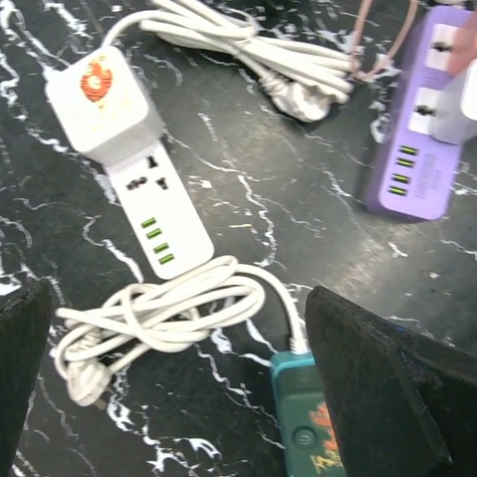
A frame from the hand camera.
**Question:** Poking the white power strip at pixel <154, 198> so it moves away from the image's vertical centre line: right or left side?
**Answer:** Right

**Question:** Suppose the picture were reflected as in a mirror. Where would the gripper sit relative to the purple power strip at pixel <412, 177>, left or right?
**Answer:** Right

**Question:** If you stood behind the lens, would the white power strip at pixel <154, 198> be on your right compared to the purple power strip at pixel <412, 177>?
**Answer:** No

